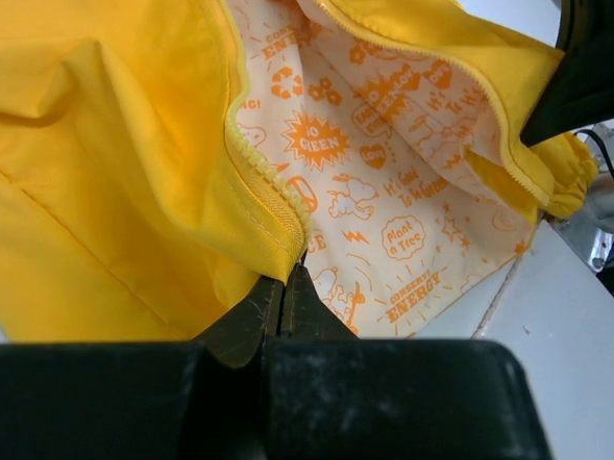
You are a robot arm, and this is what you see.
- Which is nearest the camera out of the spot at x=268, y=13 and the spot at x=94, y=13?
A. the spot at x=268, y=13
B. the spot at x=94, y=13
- B
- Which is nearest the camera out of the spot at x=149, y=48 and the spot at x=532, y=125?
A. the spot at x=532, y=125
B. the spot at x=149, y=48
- B
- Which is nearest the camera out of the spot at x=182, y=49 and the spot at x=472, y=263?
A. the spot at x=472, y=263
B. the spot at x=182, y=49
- B
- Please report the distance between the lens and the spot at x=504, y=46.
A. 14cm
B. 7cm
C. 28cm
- C
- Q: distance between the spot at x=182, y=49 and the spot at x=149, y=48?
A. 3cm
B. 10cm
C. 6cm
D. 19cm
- A
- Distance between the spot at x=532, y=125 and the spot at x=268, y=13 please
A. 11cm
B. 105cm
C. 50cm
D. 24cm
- D
